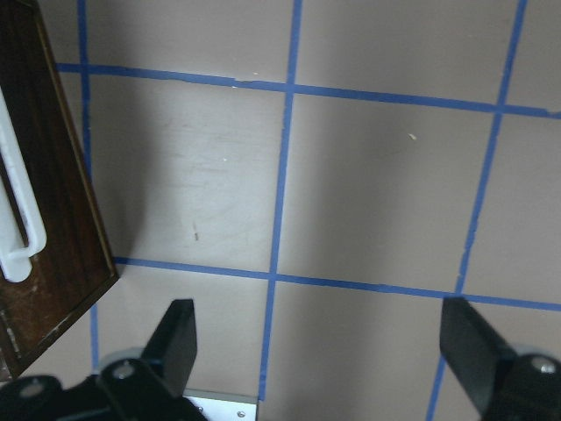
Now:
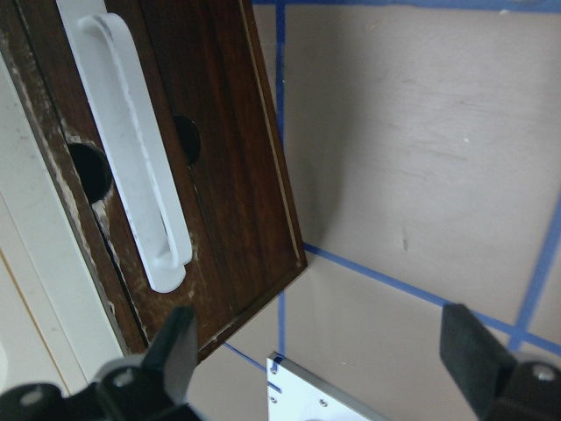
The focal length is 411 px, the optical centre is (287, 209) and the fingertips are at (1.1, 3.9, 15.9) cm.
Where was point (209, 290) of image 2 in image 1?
[48, 287]
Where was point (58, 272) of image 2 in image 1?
out of view
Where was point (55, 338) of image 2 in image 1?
out of view
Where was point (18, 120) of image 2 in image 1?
out of view
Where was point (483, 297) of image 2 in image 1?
[249, 259]
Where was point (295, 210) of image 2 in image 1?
[105, 230]
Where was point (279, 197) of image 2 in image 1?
[91, 219]
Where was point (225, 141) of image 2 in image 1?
[49, 169]
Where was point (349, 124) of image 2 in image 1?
[146, 157]
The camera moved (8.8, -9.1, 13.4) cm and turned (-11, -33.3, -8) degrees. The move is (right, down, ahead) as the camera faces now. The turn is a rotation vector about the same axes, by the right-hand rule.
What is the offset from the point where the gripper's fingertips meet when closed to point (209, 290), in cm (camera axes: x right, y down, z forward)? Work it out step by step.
Same point in image 1: (48, 287)
Lens distortion: small
Corrected for the turn = (48, 287) rotated by (11, 33.3, 8) degrees = (309, 187)
Parallax in y = 187 - 290 = -103 px
Pixels from centre = 187 - 209 = -22 px
Depth = (focal length · move down - pixels from centre · move ahead) / parallax = (411 · (-9.1) - (-22) · 13.4) / (-103) = (-3740.1 - (-294.8)) / (-103) = -3445.3 / (-103) = 33.4 cm
Right of the camera = (x - centre x) · depth / focal length = (209 - 287) · 33.4 / 411 = -6.3 cm
Down from the camera = (y - centre y) · depth / focal length = (290 - 209) · 33.4 / 411 = 6.6 cm
From the fingertips = (right, down, depth) - fingertips = (-6.3, 6.6, 33.4) - (1.1, 3.9, 15.9) = (-7.4, 2.7, 17.5) cm
Between the fingers? no
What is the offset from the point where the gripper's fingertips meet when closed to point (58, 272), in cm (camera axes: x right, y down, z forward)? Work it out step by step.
Same point in image 1: out of view, so can't triangulate
Depth by eye ≈ 24.9 cm
Right of the camera = (x - centre x) · depth / focal length = (58 - 287) · 24.9 / 411 = -13.9 cm
Down from the camera = (y - centre y) · depth / focal length = (272 - 209) · 24.9 / 411 = 3.8 cm
From the fingertips = (right, down, depth) - fingertips = (-13.9, 3.8, 24.9) - (1.1, 3.9, 15.9) = (-15.0, -0.1, 9.0) cm
Between the fingers? no
